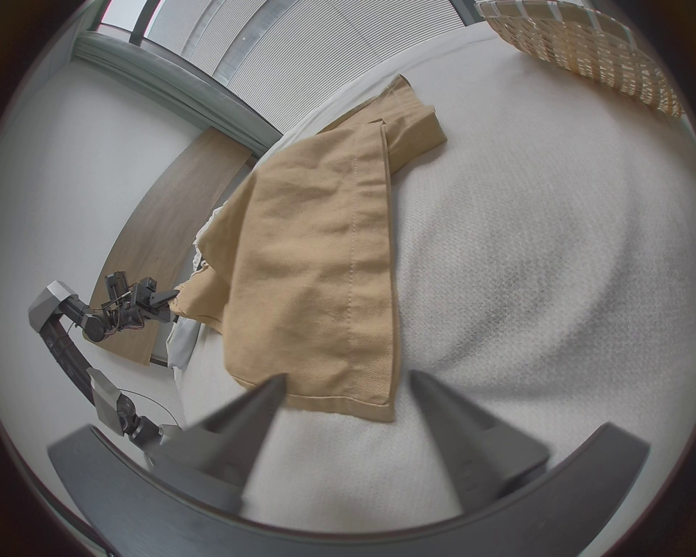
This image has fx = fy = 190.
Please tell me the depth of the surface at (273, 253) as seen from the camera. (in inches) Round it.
4 inches

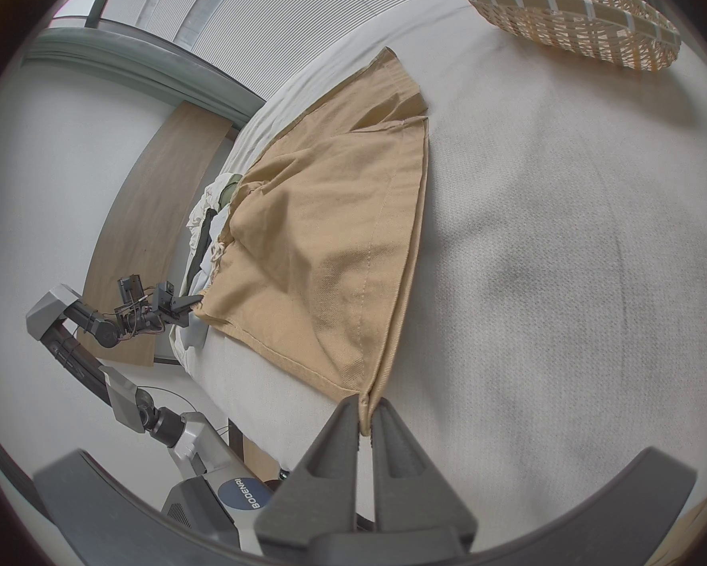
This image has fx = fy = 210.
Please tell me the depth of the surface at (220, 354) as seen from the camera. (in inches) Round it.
13 inches

